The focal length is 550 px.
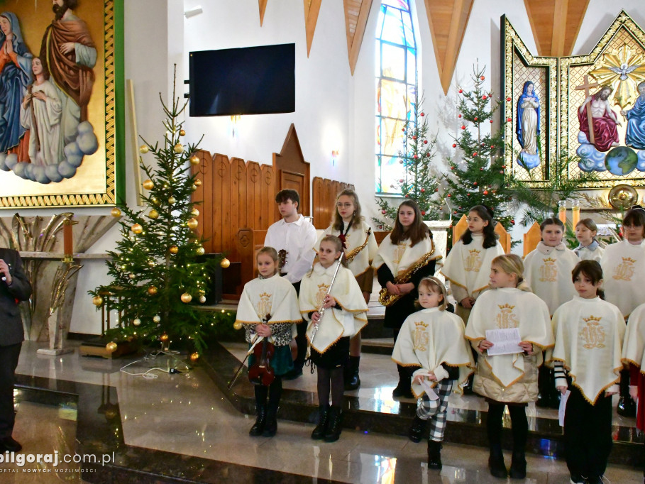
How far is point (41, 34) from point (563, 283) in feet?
22.6

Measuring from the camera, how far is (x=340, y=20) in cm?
1199

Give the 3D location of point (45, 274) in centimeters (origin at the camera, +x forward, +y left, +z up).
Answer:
(707, 355, -41)

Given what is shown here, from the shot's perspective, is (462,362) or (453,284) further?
(453,284)

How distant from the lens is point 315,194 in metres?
10.9

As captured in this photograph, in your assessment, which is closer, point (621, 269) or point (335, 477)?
point (335, 477)

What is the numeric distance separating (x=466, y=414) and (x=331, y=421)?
93 centimetres

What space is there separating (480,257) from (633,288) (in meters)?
1.06

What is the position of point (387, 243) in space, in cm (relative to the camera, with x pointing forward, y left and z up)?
(429, -50, -1)

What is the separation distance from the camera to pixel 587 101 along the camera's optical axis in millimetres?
12786

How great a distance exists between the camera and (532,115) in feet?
42.0

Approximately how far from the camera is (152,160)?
6.66 meters

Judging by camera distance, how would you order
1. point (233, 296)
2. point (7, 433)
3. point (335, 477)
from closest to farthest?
point (335, 477) < point (7, 433) < point (233, 296)

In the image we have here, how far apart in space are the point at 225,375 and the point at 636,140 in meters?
11.4

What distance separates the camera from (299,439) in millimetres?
3758

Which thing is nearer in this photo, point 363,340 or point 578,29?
point 363,340

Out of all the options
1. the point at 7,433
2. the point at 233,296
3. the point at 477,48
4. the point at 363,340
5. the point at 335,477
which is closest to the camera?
the point at 335,477

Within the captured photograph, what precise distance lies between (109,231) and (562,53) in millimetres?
11107

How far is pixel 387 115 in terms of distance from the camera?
13.8 m

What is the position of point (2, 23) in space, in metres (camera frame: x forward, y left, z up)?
(7.31, 4.25, 2.91)

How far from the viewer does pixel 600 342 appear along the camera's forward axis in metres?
2.99

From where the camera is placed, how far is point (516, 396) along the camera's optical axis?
3052 mm

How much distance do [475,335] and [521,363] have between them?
0.29m
